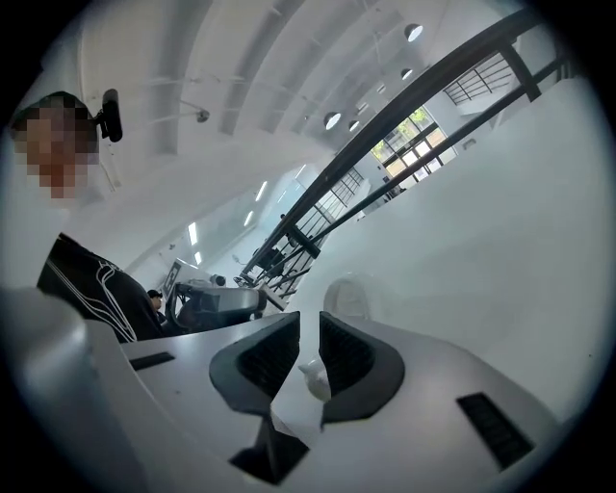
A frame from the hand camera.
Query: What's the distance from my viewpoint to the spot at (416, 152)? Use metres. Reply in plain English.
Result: Around 5.40 m.
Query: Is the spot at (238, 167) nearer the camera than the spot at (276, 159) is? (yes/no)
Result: yes
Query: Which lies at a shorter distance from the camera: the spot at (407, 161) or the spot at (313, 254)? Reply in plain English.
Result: The spot at (313, 254) is nearer.
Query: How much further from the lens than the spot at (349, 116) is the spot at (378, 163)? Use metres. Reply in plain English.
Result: About 1.47 m.
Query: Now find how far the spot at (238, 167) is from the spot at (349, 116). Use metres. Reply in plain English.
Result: About 5.38 m apart.
